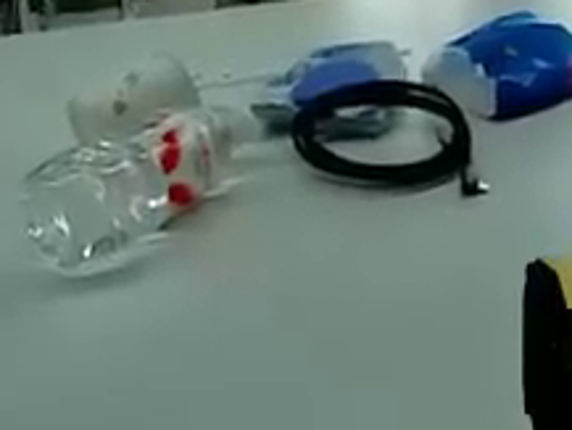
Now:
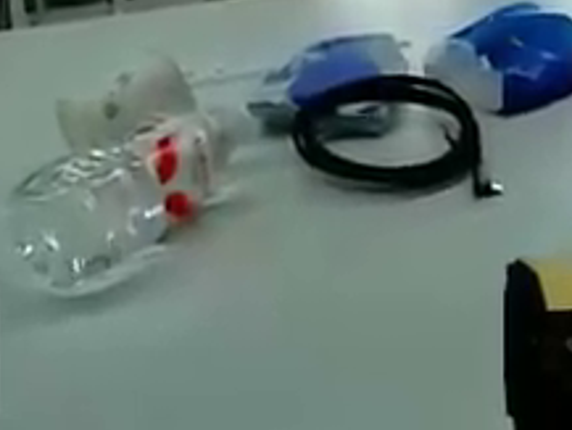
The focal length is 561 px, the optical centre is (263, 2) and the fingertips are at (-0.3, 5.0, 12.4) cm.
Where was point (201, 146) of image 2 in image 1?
[204, 141]
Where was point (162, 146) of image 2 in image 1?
[166, 139]
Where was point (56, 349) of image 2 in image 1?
[59, 331]
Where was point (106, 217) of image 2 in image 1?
[113, 204]
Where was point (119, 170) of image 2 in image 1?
[127, 161]
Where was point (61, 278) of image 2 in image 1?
[69, 259]
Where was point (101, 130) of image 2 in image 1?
[109, 125]
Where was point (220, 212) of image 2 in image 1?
[220, 203]
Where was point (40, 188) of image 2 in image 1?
[53, 174]
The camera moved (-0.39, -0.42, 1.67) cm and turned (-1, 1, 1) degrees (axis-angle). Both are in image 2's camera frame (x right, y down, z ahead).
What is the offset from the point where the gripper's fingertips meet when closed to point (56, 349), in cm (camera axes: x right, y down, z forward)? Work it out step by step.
In image 1: (59, 331)
Lens distortion: too large to triangulate
Depth by eye ~ 19.2 cm
Right of the camera ~ -8.8 cm
Down from the camera ~ 14.6 cm
Offset = (right, down, depth) - fingertips = (-8.8, 14.6, 19.2) - (-0.3, 5.0, 12.4) = (-8.5, 9.6, 6.8) cm
Would the fingertips close on that exact spot? no
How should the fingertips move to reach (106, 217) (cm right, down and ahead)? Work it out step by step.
In image 1: (113, 204)
Lens distortion: too large to triangulate
Depth by eye ~ 24.7 cm
Right of the camera ~ -7.5 cm
Down from the camera ~ 10.3 cm
Offset = (right, down, depth) - fingertips = (-7.5, 10.3, 24.7) - (-0.3, 5.0, 12.4) = (-7.2, 5.3, 12.3) cm
Would the fingertips close on that exact spot? no
